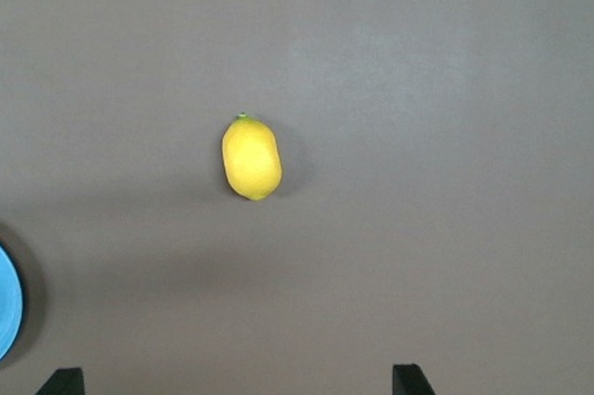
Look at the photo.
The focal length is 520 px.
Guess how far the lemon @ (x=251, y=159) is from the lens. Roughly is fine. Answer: 52 cm.
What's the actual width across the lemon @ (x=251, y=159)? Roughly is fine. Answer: 6 cm.
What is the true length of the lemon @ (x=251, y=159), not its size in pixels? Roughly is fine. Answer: 9 cm.
